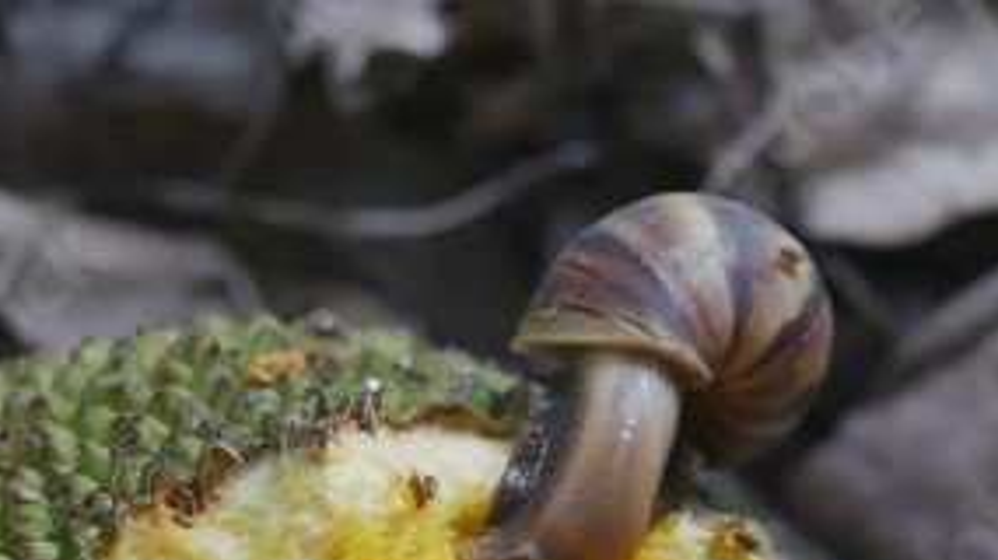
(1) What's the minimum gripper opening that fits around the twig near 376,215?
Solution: 0.6 cm
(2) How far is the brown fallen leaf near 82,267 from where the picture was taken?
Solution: 58.2 cm
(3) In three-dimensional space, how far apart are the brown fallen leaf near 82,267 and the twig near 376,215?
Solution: 5.8 cm
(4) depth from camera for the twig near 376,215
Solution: 60.2 cm
